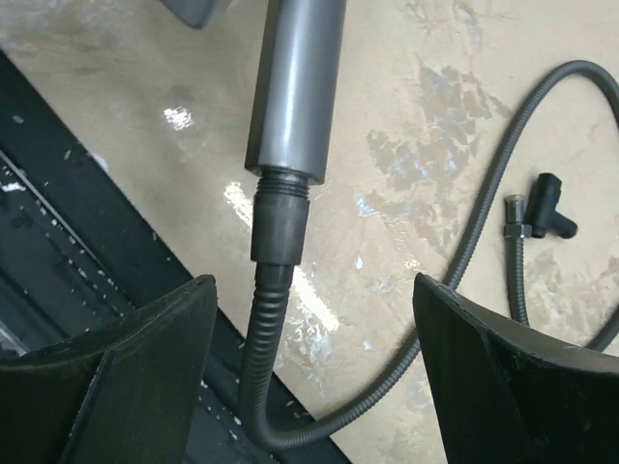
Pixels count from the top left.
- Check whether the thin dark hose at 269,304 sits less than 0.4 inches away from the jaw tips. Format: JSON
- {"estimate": false}
